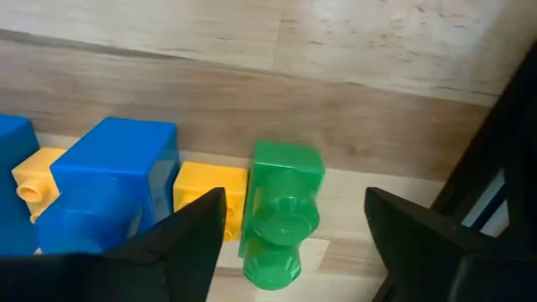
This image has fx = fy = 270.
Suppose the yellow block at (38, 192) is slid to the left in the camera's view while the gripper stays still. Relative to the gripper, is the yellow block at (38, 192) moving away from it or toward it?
Away from it
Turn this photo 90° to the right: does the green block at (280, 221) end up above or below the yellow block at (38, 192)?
Below
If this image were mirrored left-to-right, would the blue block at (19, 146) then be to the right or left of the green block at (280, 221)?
Right
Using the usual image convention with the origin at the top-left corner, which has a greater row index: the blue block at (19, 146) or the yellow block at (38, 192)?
The yellow block
